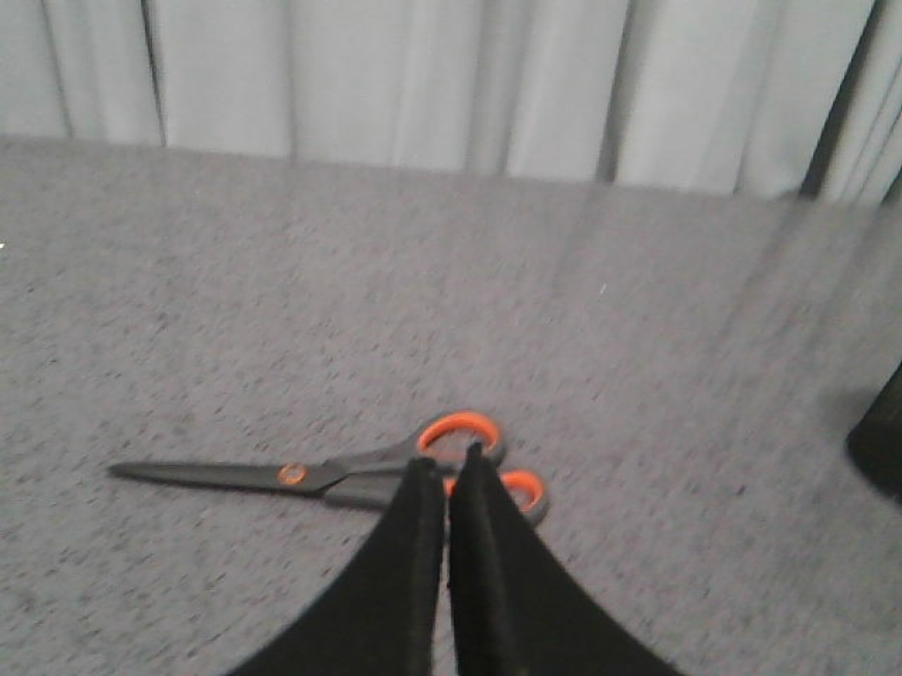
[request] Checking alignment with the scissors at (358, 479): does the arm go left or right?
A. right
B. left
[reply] B. left
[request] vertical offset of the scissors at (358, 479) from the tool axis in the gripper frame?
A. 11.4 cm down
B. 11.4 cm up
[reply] A. 11.4 cm down
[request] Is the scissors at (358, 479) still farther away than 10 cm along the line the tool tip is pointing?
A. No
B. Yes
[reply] B. Yes
